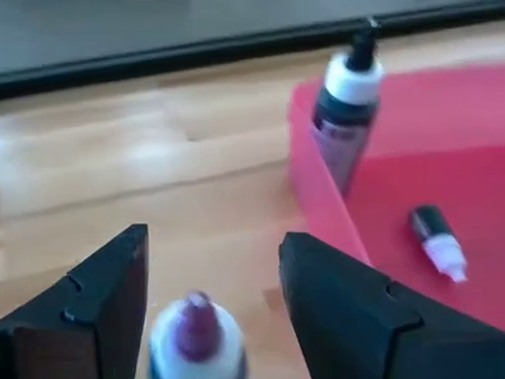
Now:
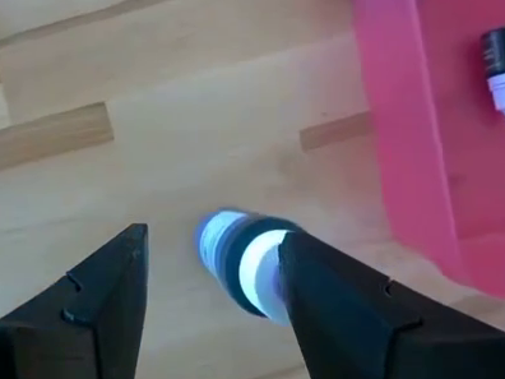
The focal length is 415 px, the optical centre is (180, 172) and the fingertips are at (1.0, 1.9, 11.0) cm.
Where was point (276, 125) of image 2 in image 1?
[241, 284]
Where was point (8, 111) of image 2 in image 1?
[5, 267]
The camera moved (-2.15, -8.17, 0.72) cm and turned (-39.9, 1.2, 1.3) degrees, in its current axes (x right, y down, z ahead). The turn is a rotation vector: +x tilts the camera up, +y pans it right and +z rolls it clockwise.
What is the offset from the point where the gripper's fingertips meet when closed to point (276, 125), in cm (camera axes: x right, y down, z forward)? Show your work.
Same point in image 1: (241, 284)
Lens distortion: small
With the camera's turn undone = (241, 284) rotated by (39.9, -1.2, -1.3) degrees = (235, -21)
Disparity in y = -21 - 125 = -146 px
Pixels from centre = -21 - 172 = -193 px
Depth = (focal length * move down - pixels from centre * move ahead) / disparity = (415 * (-8.17) - (-193) * 0.72) / (-146) = (-3390.55 - (-138.96)) / (-146) = -3251.59 / (-146) = 22.3 cm
Right of the camera = (x - centre x) * depth / focal length = (276 - 180) * 22.3 / 415 = 5.2 cm
Down from the camera = (y - centre y) * depth / focal length = (125 - 172) * 22.3 / 415 = -2.5 cm
From the fingertips = (right, down, depth) - fingertips = (5.2, -2.5, 22.3) - (1.0, 1.9, 11.0) = (4.2, -4.4, 11.3) cm
Between the fingers? no
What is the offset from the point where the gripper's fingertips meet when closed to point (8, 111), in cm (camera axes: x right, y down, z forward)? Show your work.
Same point in image 1: (5, 267)
Lens distortion: small
With the camera's turn undone = (5, 267) rotated by (39.9, -1.2, -1.3) degrees = (-23, -35)
Disparity in y = -35 - 111 = -146 px
Pixels from centre = -35 - 172 = -207 px
Depth = (focal length * move down - pixels from centre * move ahead) / disparity = (415 * (-8.17) - (-207) * 0.72) / (-146) = (-3390.55 - (-149.04)) / (-146) = -3241.51 / (-146) = 22.2 cm
Right of the camera = (x - centre x) * depth / focal length = (8 - 180) * 22.2 / 415 = -9.2 cm
Down from the camera = (y - centre y) * depth / focal length = (111 - 172) * 22.2 / 415 = -3.3 cm
From the fingertips = (right, down, depth) - fingertips = (-9.2, -3.3, 22.2) - (1.0, 1.9, 11.0) = (-10.2, -5.2, 11.2) cm
Between the fingers? no
